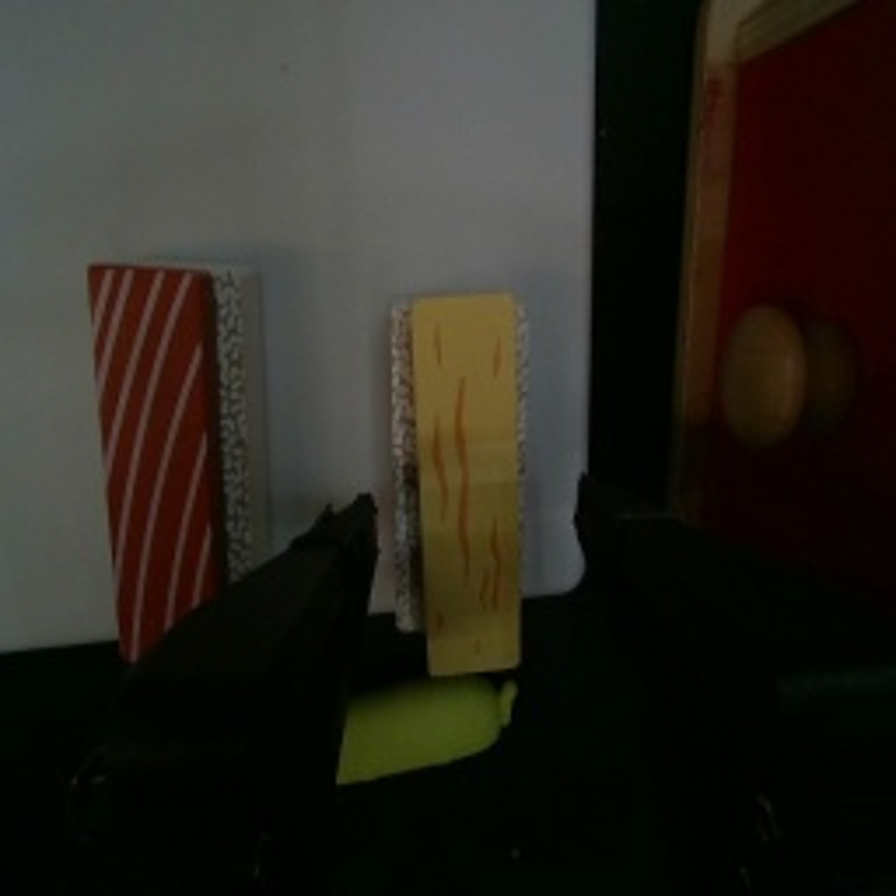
**Is a rightward move in the image the correct choice for getting from the red-striped block at (155, 327) to the yellow block at (463, 348)?**
yes

**If someone behind the camera can't find the red-striped block at (155, 327), should I say check to the left or right of the yellow block at (463, 348)?**
left

